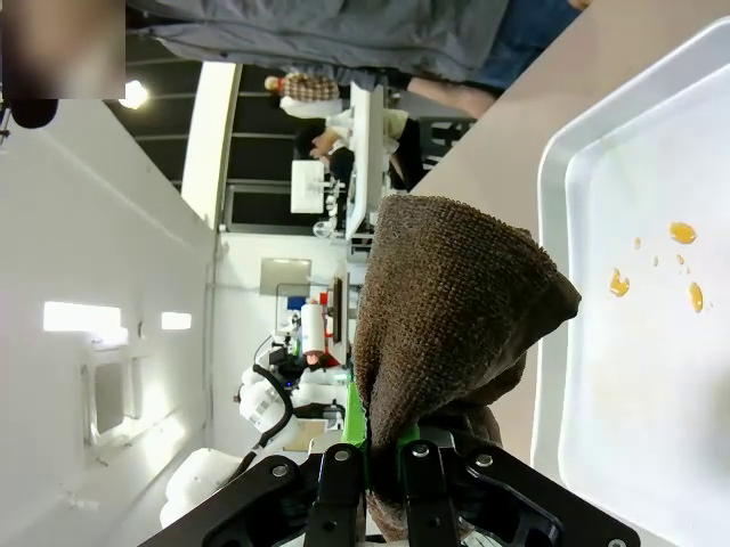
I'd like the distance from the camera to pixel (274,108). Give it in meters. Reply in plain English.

Pixel (274,108) appears at a camera distance of 5.8 meters.

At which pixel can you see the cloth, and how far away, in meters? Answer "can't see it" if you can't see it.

(456,309), 0.1 meters

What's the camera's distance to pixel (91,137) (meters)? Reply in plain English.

The z-distance from the camera to pixel (91,137) is 2.2 meters.

